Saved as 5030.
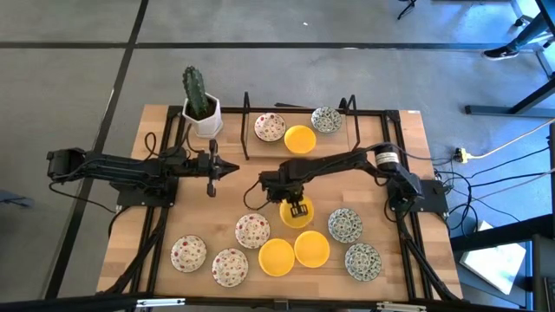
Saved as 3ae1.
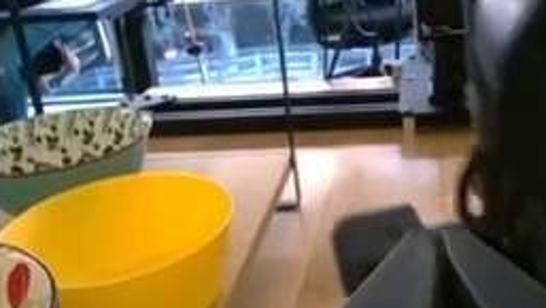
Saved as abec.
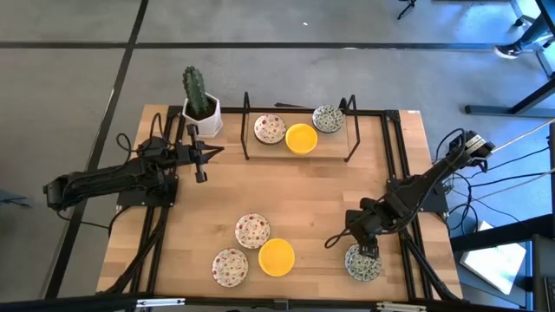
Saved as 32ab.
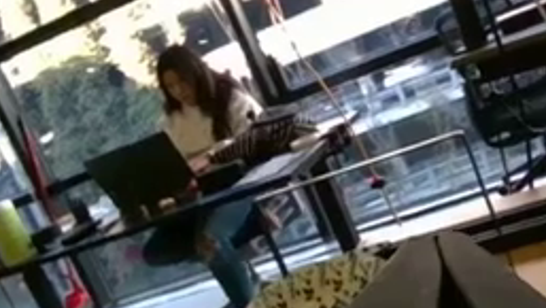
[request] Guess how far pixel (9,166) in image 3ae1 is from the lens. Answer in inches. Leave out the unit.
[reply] 19.9
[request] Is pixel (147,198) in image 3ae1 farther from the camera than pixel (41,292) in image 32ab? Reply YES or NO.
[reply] NO
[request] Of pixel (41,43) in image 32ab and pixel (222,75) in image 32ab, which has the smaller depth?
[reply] pixel (222,75) in image 32ab
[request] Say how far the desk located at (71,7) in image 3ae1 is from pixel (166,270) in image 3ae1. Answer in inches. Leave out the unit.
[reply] 68.8
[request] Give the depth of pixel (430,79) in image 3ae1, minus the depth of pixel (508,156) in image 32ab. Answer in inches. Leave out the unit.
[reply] -83.5
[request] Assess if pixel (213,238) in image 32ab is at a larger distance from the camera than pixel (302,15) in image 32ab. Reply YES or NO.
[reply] NO
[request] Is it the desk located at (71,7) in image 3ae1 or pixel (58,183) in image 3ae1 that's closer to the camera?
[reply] pixel (58,183) in image 3ae1
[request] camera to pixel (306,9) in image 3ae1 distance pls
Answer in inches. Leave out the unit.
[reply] 121.8
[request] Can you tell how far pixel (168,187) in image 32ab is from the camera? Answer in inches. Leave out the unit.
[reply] 92.8
